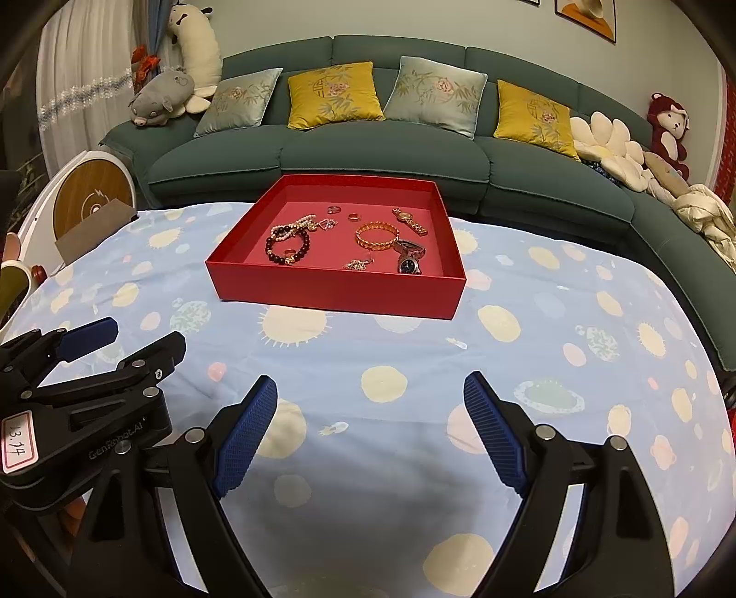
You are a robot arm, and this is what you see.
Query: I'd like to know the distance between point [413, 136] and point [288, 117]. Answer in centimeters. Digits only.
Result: 68.6
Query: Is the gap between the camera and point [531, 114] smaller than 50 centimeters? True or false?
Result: False.
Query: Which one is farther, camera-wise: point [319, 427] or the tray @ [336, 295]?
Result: tray @ [336, 295]
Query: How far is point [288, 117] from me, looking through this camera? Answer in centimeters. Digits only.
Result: 114.0
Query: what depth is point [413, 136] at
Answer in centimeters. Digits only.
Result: 87.3
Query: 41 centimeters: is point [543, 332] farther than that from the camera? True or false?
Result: False.
